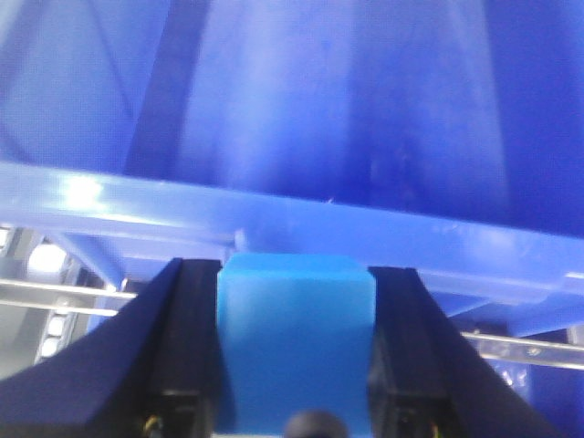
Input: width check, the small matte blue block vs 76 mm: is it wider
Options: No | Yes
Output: No
